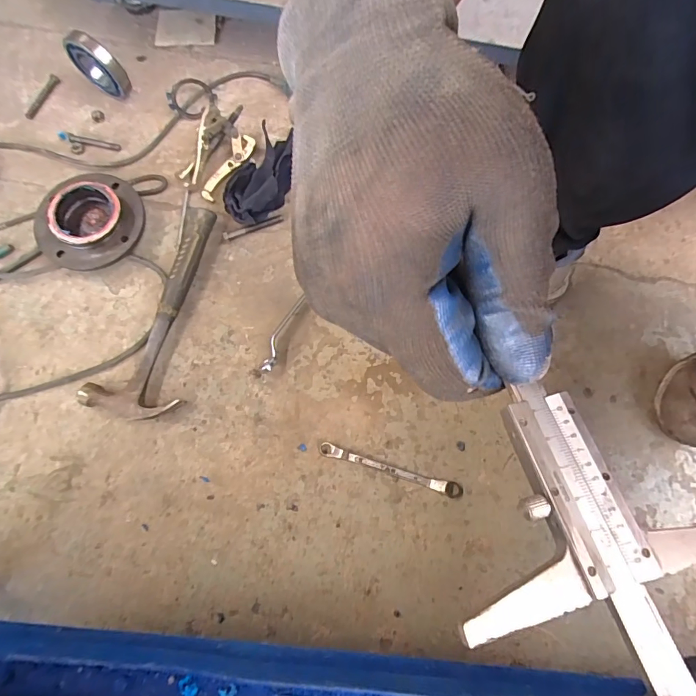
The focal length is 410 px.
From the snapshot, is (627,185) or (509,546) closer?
(627,185)

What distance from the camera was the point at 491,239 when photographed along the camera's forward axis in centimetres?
12.4

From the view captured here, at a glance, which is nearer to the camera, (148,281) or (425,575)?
(425,575)

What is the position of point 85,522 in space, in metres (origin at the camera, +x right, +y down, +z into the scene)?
(-0.347, 0.231, 0.541)

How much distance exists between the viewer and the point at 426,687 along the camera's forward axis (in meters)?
0.329

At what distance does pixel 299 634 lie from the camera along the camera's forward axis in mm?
516

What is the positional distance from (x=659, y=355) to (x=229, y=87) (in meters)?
0.811

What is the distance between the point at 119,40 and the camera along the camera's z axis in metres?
0.723

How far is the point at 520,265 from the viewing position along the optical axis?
0.414 ft

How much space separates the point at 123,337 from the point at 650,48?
25.08 inches

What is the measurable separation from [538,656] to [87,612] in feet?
1.881

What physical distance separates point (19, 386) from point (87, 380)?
0.091 metres

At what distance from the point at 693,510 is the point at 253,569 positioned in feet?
1.955

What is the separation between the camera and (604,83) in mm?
213

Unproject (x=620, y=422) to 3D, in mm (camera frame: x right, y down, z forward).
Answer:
(387, 106, 581)

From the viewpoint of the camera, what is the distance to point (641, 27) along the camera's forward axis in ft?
0.594

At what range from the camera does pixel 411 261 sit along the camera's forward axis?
12.3cm

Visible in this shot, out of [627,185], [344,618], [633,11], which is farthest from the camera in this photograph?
[344,618]

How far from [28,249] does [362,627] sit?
2.398 ft

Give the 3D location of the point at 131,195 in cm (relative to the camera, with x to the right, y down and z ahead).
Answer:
(-32.9, -23.1, 62.1)

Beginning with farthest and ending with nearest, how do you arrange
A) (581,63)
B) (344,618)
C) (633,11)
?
1. (344,618)
2. (581,63)
3. (633,11)

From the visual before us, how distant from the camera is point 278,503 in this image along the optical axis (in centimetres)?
55.2

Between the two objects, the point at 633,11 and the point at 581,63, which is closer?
the point at 633,11
